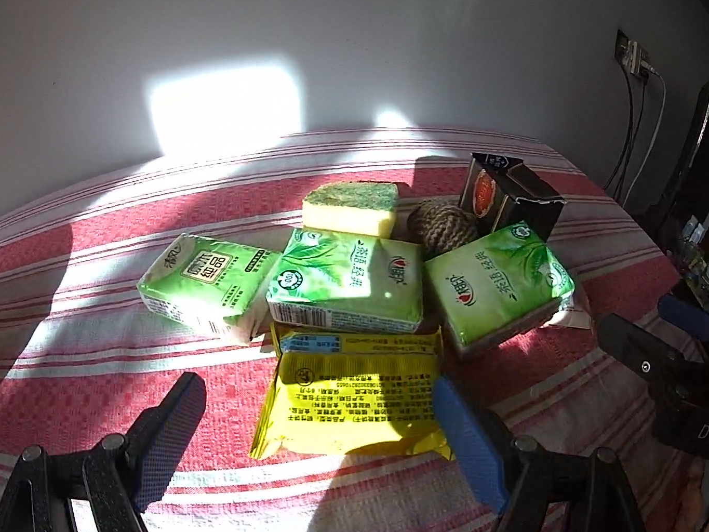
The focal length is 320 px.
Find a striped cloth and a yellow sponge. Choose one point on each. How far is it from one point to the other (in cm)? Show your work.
Striped cloth: at (67, 354), depth ~ 14.9 cm
Yellow sponge: at (341, 206), depth ~ 17.7 cm
Offset across the image ~ 18.7 cm
Depth offset = 17.7 - 14.9 = 2.8 cm
Straight-line distance = sqrt(offset across the image**2 + depth offset**2) = sqrt(18.7**2 + 2.8**2) = 18.9 cm
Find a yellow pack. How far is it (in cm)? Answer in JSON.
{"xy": [353, 396], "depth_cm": 11.9}
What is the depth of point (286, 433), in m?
0.111
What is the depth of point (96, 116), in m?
0.265
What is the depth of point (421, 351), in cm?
13.1
